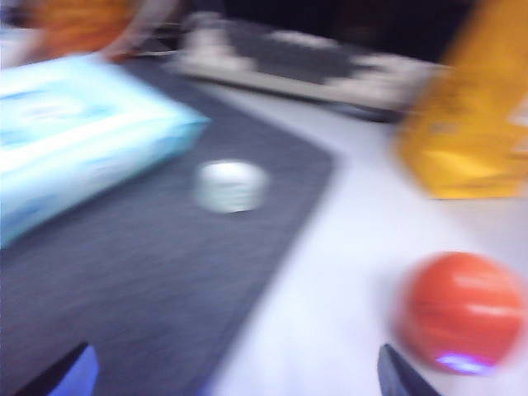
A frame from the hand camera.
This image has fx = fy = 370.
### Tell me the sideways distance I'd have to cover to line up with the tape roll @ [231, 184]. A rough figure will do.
0.02m to the left

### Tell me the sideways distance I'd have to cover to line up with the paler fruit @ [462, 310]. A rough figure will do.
0.12m to the right

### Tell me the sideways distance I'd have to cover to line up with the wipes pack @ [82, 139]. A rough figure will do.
0.11m to the left

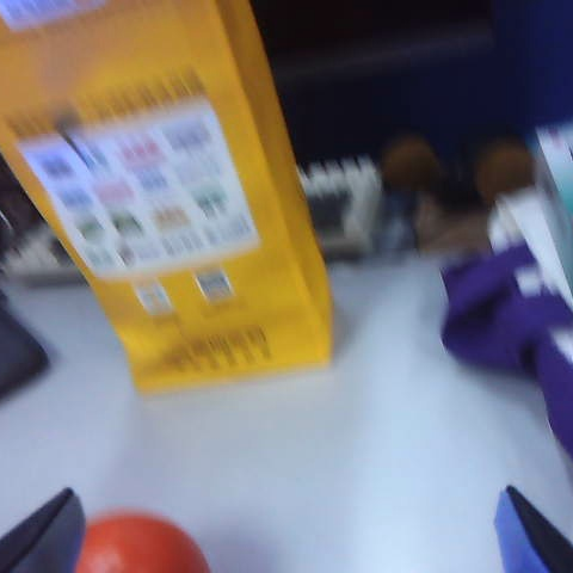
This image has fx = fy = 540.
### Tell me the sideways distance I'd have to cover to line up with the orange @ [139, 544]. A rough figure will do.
0.07m to the left

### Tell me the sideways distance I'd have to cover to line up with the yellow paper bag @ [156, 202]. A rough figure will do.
0.10m to the left

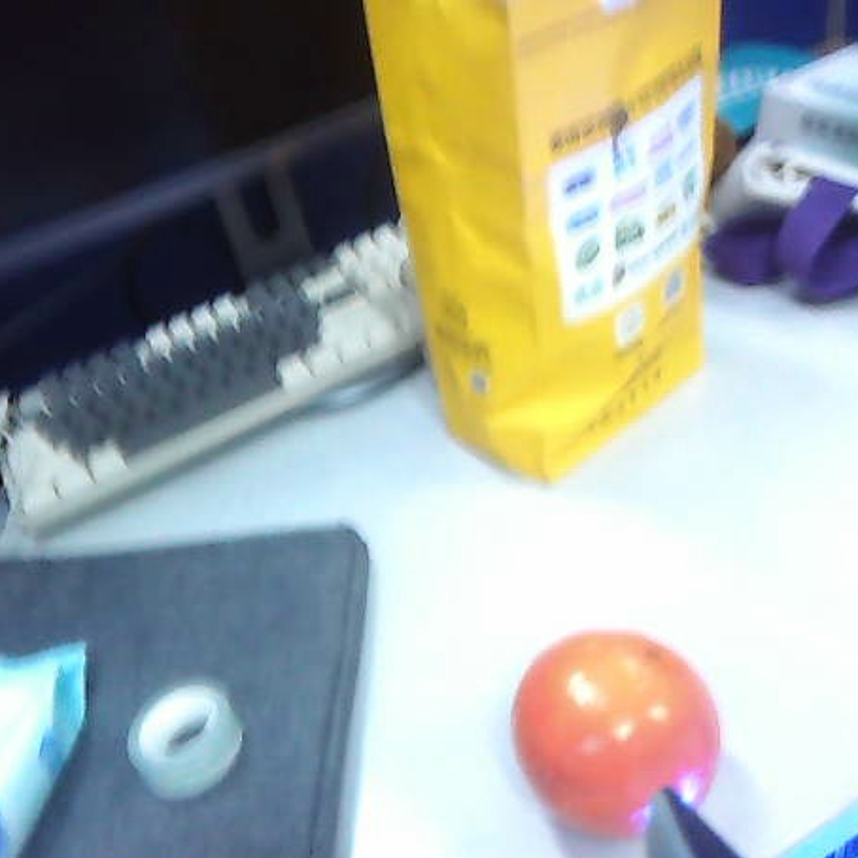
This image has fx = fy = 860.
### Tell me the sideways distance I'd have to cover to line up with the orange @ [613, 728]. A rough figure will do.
0.08m to the right

